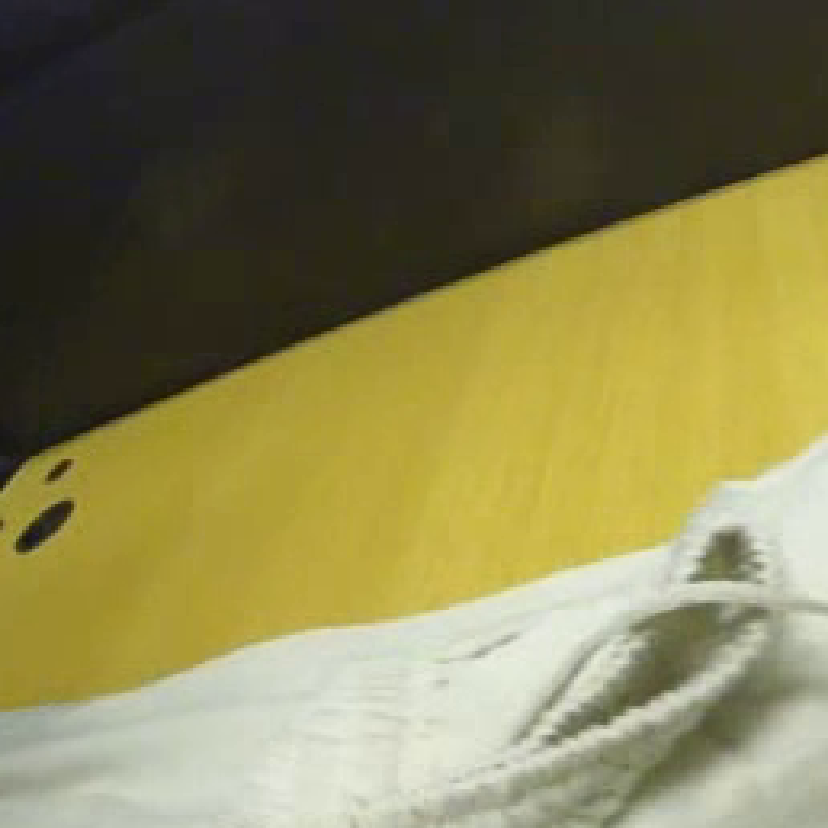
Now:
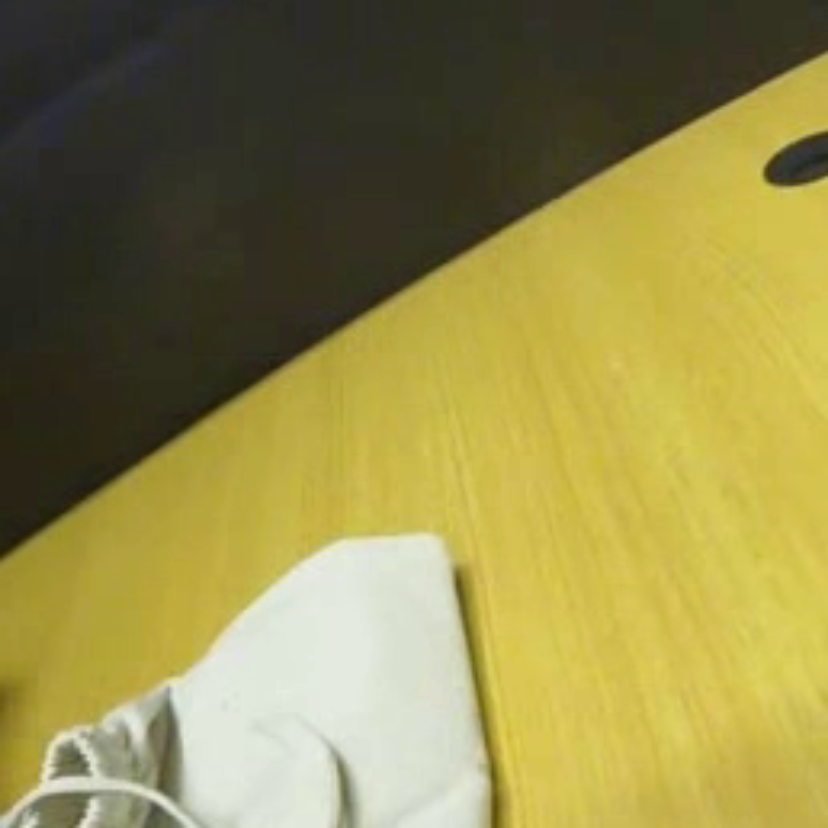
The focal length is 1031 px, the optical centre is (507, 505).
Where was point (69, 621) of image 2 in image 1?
[490, 399]
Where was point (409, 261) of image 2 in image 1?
out of view
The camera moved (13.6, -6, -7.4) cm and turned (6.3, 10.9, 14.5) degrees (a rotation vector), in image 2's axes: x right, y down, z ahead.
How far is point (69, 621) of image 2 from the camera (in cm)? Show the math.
In image 1: (490, 399)
Lens distortion: too large to triangulate
Depth ≈ 51.4 cm
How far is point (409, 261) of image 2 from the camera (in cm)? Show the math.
In image 1: out of view, so can't triangulate
Depth ≈ 57.7 cm
